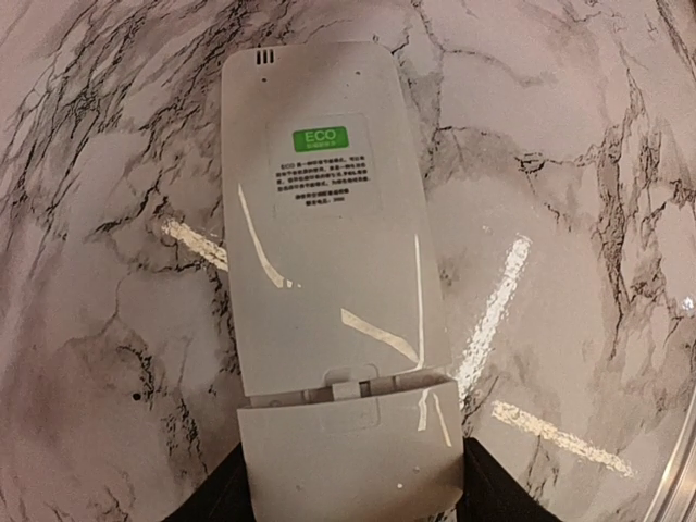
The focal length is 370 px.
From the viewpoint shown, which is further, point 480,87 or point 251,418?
point 480,87

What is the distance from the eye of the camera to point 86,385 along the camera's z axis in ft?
0.311

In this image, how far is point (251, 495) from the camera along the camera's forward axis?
0.074 meters

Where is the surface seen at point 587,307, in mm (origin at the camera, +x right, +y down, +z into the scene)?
(85, 14, 116)

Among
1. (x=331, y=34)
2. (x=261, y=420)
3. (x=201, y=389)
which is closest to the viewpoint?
(x=261, y=420)

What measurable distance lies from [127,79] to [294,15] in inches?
2.87

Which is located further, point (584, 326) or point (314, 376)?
point (584, 326)

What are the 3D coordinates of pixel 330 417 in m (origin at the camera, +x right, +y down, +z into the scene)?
(-0.006, 0.034, 0.079)

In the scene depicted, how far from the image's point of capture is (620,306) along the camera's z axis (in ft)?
0.385

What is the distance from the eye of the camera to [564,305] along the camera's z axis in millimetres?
115

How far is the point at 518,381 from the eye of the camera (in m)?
0.109

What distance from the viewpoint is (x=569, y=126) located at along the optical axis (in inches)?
5.09

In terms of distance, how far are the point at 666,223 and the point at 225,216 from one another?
0.598ft

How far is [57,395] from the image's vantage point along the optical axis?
0.093 meters

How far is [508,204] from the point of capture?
119 millimetres

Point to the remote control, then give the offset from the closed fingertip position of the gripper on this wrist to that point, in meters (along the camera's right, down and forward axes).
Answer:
(332, 250), offset (-0.007, -0.058, -0.002)

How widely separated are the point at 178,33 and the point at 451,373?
0.168 metres

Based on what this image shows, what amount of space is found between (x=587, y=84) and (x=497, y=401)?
0.491 feet

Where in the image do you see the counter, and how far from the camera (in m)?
[566,131], 0.129 m
